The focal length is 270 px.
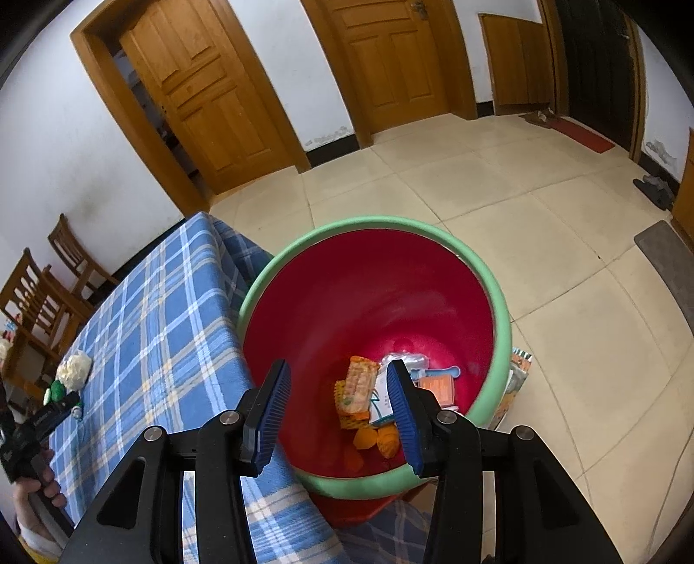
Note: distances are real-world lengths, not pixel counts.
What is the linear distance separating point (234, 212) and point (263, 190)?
25.3 centimetres

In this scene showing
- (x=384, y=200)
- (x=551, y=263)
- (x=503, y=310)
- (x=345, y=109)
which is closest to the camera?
(x=503, y=310)

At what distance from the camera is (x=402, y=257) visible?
0.271 metres

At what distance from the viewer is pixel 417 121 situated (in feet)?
5.629

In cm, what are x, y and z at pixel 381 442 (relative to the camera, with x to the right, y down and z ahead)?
(5.7, 20.2, 32.9)

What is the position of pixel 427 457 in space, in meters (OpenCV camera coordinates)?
(0.024, 0.045, 0.063)

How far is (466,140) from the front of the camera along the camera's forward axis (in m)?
1.337

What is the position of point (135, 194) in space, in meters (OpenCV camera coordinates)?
(-1.477, -0.732, 1.403)

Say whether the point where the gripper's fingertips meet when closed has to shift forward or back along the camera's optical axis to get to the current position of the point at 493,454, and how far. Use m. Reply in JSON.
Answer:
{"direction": "back", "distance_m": 0.069}

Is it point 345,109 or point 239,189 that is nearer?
point 345,109

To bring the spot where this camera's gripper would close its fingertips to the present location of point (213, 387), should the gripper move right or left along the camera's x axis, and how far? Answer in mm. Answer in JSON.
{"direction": "left", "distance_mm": 96}

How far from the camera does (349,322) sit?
370 mm

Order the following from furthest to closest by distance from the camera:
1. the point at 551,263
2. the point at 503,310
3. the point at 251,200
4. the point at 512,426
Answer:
1. the point at 251,200
2. the point at 551,263
3. the point at 512,426
4. the point at 503,310

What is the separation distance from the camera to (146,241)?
1708 millimetres

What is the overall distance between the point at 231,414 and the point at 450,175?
4.560 feet

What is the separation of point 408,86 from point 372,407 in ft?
6.915

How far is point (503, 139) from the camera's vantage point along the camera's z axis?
1.252 metres

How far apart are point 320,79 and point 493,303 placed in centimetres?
168.8

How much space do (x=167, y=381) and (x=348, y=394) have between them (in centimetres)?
24.3

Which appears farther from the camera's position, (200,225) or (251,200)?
(251,200)

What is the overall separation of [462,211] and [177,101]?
2.036 metres

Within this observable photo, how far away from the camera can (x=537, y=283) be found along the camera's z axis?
690 mm

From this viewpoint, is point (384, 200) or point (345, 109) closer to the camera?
point (384, 200)

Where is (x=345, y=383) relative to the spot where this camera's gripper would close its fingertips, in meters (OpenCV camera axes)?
(0.005, 0.095, 0.262)

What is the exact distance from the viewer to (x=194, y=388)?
0.179 m

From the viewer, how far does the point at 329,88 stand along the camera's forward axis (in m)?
1.269

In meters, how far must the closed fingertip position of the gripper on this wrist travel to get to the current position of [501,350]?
0.095
